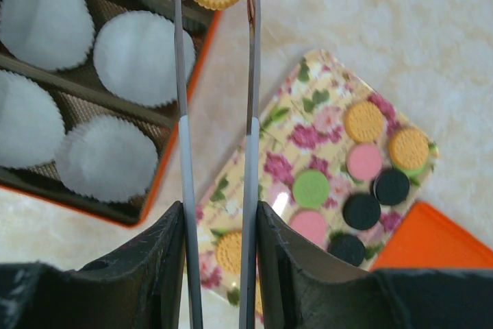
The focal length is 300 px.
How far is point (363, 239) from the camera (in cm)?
36.6
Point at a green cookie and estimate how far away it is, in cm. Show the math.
Position in the image: (310, 190)
Opposite edges: (310, 170), (310, 208)
Span in the image = 208 - 170 = 38 px
True span ~ 4.4 cm
Distance = focal length * true span / span in the image = 300 * 4.4 / 38 = 34.7 cm
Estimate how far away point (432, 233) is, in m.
0.38
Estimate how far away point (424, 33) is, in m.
0.37
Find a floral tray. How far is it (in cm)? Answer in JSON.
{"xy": [306, 140], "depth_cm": 34.7}
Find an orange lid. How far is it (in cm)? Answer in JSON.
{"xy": [431, 243], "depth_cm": 38.2}
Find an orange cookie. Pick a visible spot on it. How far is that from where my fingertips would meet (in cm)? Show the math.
Where the fingertips would meet: at (223, 207), depth ~ 14.9 cm
Orange cookie: at (362, 118), depth ~ 34.4 cm
Ahead = object depth - fingertip depth = 34.4 - 14.9 = 19.5 cm
Right of the fingertips ~ 15.8 cm
Down from the fingertips ~ -7.7 cm
Total distance = sqrt(ahead**2 + right**2 + down**2) = sqrt(19.5**2 + 15.8**2 + (-7.7)**2) = 26.3 cm
